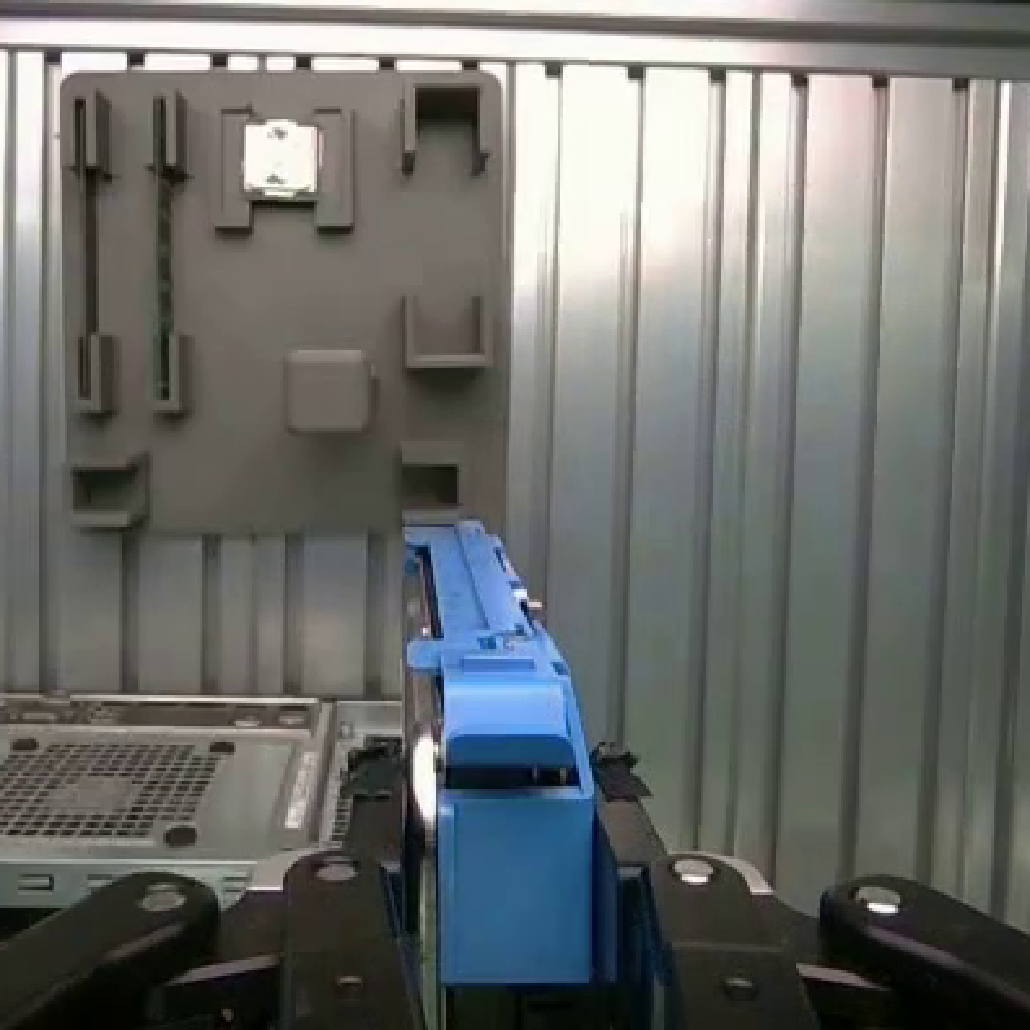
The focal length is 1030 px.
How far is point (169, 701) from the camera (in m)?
0.478
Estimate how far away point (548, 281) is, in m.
0.492
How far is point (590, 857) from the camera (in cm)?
13.5
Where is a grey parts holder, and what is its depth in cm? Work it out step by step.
Location: (286, 239)
Opposite edges: (285, 76), (285, 530)
Size in pixels = 530 - 76 = 454 px
Actual size: about 21.2 cm
Distance = focal length * actual size / size in pixels = 1030 * 21.2 / 454 = 48.1 cm
